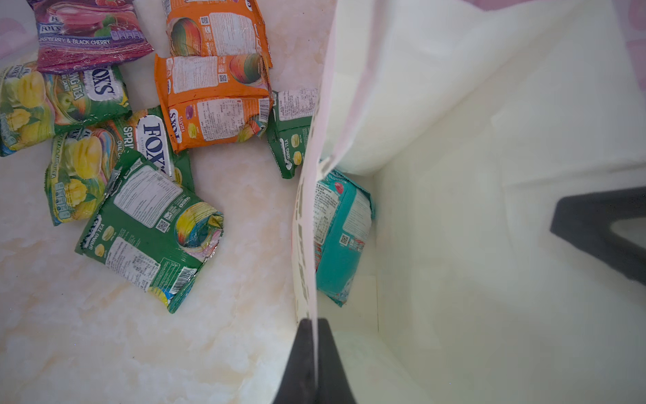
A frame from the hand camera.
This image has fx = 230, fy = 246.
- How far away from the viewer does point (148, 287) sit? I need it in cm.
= 27.0
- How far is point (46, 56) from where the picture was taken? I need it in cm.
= 27.2
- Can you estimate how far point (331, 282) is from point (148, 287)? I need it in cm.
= 22.2
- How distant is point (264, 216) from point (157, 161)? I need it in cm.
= 15.5
